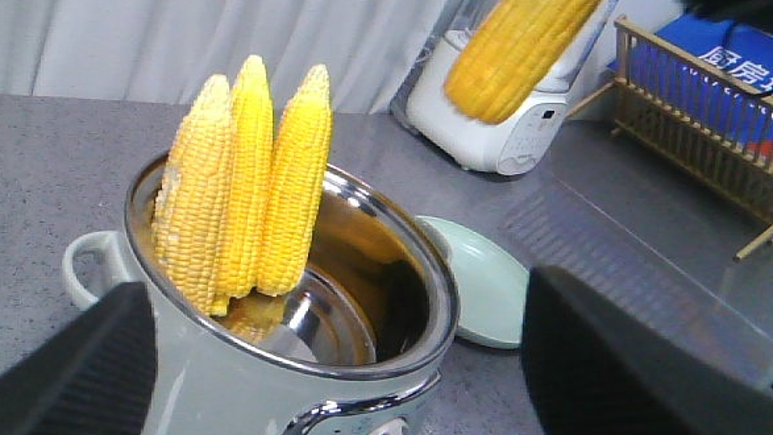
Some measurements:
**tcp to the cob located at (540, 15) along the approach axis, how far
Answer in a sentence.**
For the fingertips to be even with the cob located at (540, 15), the arm must advance 27.6 centimetres.

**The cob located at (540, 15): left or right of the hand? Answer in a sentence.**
Horizontally, the cob located at (540, 15) is offset from the gripper to the right.

